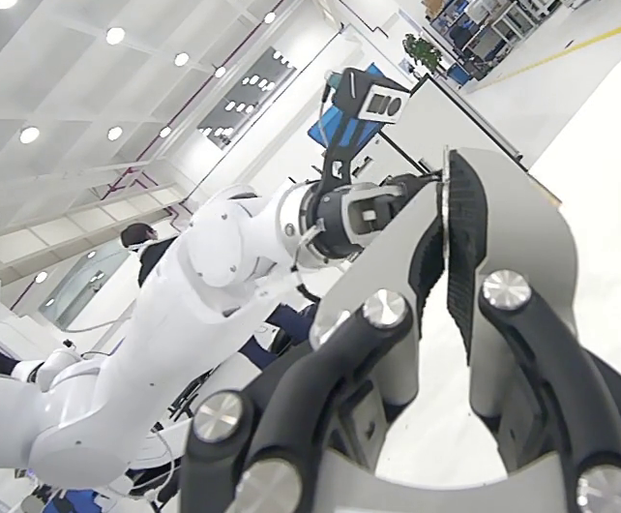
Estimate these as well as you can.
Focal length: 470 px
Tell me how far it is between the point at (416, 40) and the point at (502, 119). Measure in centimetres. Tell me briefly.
240 centimeters or so.
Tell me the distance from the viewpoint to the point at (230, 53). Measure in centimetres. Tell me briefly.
Roughly 639 centimeters from the viewpoint.
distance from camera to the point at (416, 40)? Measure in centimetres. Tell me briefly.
Close to 577 centimeters.
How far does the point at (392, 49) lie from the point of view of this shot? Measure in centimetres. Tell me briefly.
Depth: 605 centimeters.
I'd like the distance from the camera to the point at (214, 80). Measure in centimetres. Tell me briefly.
Close to 647 centimeters.
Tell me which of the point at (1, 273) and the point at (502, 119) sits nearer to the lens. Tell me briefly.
The point at (502, 119) is nearer.
